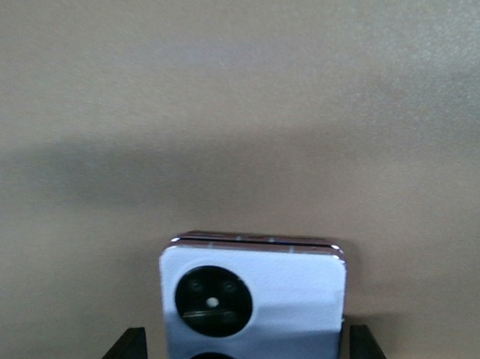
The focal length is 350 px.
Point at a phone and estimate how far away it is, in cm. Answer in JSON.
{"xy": [252, 303], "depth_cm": 13.3}
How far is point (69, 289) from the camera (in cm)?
16.0
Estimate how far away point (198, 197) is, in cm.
14.2
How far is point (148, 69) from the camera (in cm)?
13.1
